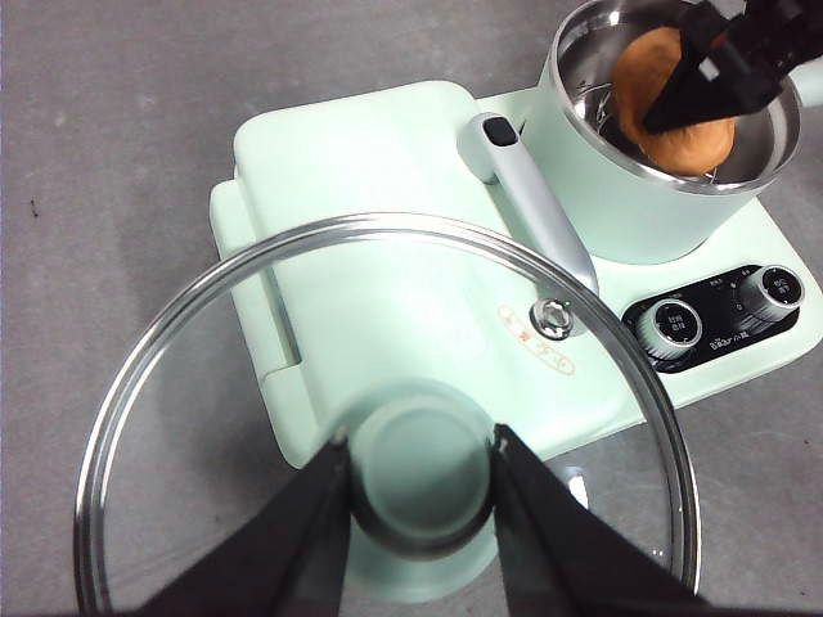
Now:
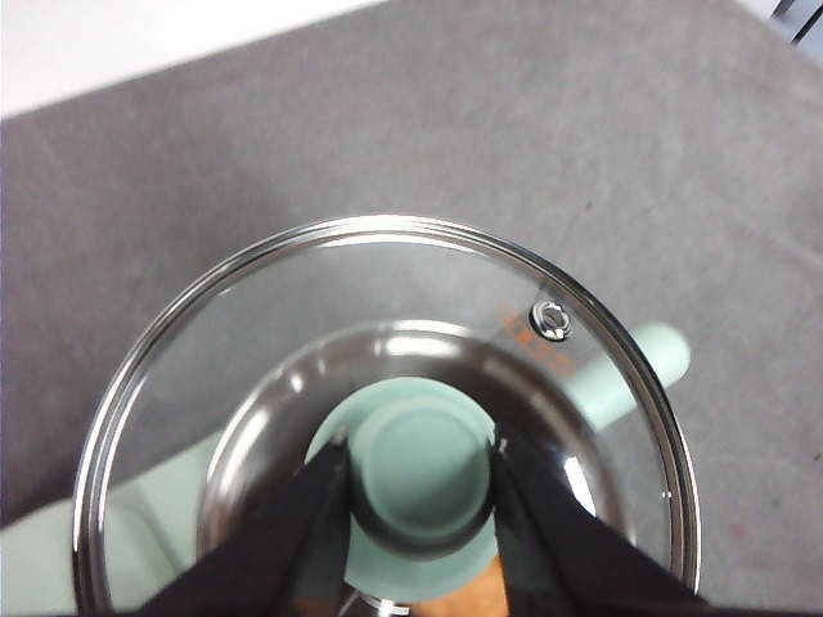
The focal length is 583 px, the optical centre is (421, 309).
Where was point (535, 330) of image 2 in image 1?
moved
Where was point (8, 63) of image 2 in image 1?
out of view
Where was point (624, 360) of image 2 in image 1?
moved
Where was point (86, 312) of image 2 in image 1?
[403, 42]
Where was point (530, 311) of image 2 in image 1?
moved
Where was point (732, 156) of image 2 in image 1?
out of view
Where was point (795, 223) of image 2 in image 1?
out of view
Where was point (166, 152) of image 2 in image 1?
out of view
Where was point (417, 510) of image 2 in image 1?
moved
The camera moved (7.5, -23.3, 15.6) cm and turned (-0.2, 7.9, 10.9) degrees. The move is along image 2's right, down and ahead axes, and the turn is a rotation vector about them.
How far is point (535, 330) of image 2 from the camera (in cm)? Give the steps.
In image 1: it moved, so can't triangulate
Estimated depth ≈ 18.9 cm
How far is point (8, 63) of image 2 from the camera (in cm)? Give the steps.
In image 1: out of view, so can't triangulate
Estimated depth ≈ 40.2 cm
